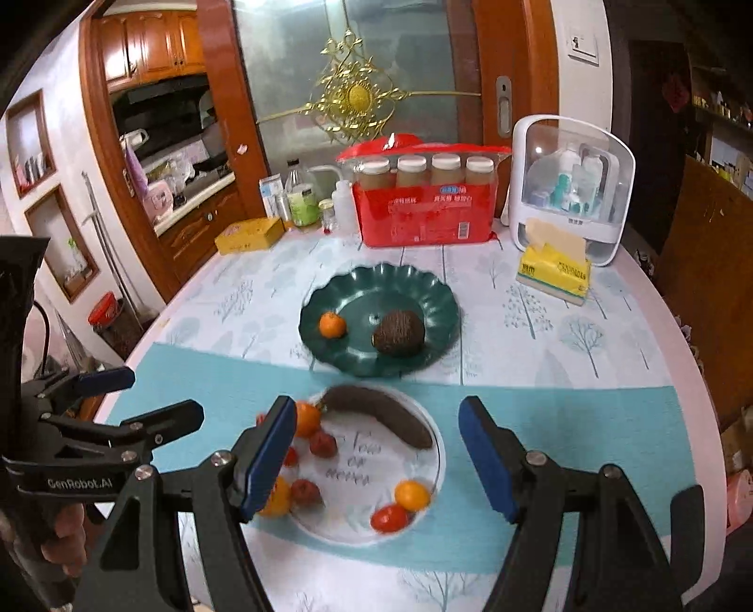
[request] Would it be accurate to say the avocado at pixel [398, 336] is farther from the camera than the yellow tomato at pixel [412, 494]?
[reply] Yes
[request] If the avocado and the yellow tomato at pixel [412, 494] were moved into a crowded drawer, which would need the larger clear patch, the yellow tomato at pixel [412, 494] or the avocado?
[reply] The avocado
